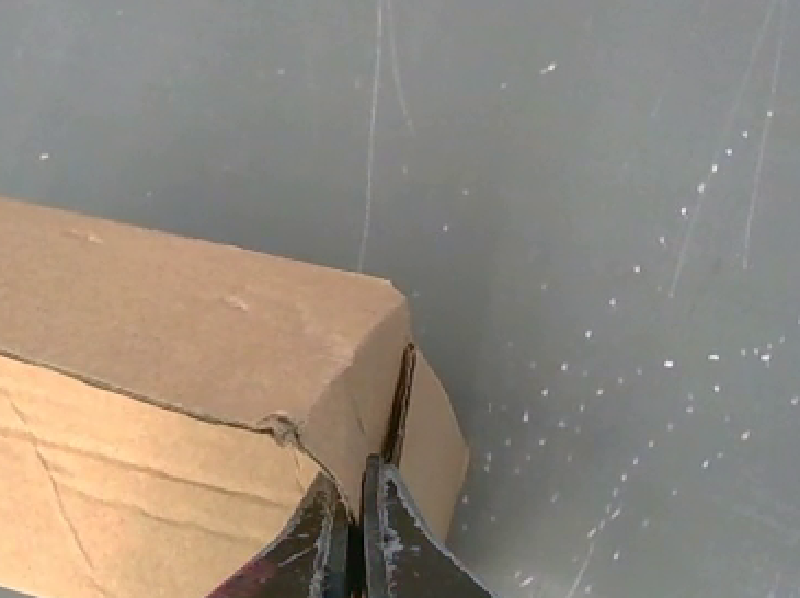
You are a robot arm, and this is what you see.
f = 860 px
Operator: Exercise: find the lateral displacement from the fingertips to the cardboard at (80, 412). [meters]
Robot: 0.052 m left, roughly.
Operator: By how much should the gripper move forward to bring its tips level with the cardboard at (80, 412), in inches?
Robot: Around 0.6 in forward.
